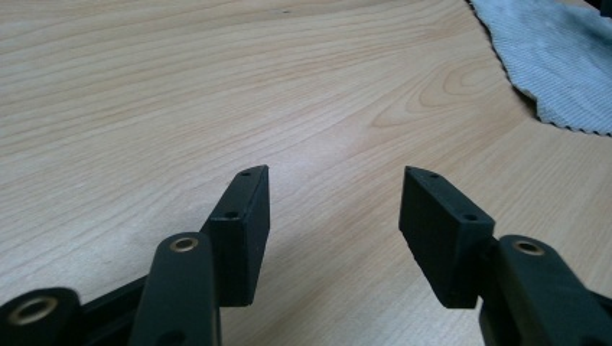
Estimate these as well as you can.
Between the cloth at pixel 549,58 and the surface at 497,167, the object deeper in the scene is the cloth at pixel 549,58.
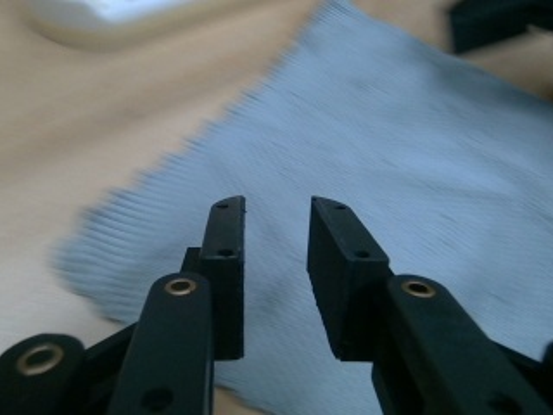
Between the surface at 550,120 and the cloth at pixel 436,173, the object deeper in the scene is the surface at 550,120.
